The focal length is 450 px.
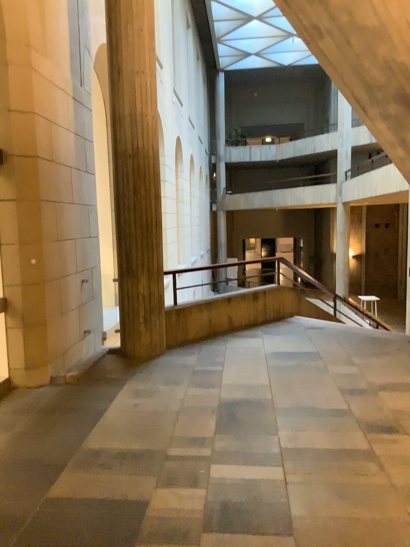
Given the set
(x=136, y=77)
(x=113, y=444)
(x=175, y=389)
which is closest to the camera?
(x=113, y=444)

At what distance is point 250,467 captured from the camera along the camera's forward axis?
2814 millimetres

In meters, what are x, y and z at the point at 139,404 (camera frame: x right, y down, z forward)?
(-0.55, 1.14, 3.79)

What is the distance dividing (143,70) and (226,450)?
12.8ft

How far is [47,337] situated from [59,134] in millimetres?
1987

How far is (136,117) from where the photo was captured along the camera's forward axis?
4902 mm

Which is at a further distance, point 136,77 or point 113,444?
point 136,77

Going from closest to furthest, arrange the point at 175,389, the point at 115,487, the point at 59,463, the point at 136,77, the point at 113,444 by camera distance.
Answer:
1. the point at 115,487
2. the point at 59,463
3. the point at 113,444
4. the point at 175,389
5. the point at 136,77

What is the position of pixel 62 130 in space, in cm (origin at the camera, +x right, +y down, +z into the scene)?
(-141, -136, 450)

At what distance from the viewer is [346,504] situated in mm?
2430

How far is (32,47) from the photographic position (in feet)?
13.6

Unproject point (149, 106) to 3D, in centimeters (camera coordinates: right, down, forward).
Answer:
(-59, -172, 487)

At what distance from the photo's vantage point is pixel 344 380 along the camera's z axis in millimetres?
4227

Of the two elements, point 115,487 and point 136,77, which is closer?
point 115,487

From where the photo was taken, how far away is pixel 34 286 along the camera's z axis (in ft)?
13.9

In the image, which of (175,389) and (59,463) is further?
(175,389)

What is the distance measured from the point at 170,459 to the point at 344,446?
1.15 metres

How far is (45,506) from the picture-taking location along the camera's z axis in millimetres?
2449

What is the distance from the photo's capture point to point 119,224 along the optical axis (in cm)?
497

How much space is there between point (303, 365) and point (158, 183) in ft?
8.12

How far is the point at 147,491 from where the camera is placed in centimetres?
259

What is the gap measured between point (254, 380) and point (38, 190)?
106 inches

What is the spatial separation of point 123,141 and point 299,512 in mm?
3934
